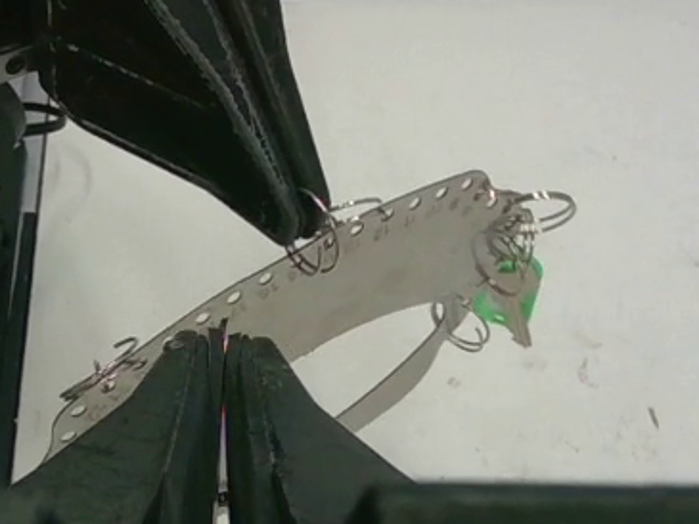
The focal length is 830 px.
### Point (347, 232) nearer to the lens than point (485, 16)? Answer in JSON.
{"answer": true}

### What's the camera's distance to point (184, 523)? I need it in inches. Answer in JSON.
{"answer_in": 3.4}

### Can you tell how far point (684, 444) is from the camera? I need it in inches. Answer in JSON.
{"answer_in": 18.7}

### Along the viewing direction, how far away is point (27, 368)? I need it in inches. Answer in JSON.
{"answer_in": 17.4}

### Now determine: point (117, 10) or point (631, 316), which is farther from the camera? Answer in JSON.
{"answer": "point (631, 316)"}

